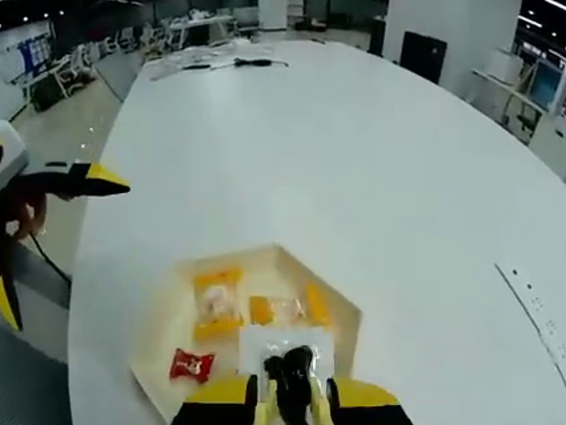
Q: Give the depth of the tray at (148, 360) relative to the camera. Round it.
A: 22 centimeters
Q: So which is further, pixel (396, 299) or pixel (95, 225)?
A: pixel (95, 225)
Q: Between pixel (320, 140) and pixel (261, 105), how much farther out is the latter? Round it.
A: 13 centimeters
Q: Tell me the distance from the viewpoint to pixel (458, 295). Round it.
A: 29 centimeters
Q: Pixel (396, 299) to the tray at (148, 360), how far? Round it.
A: 27 centimeters
Q: How far from the camera would you say pixel (255, 309) is? Round it.
A: 26 centimeters
Q: Tell me the distance from the viewpoint to pixel (120, 181). Round it.
A: 24 centimeters
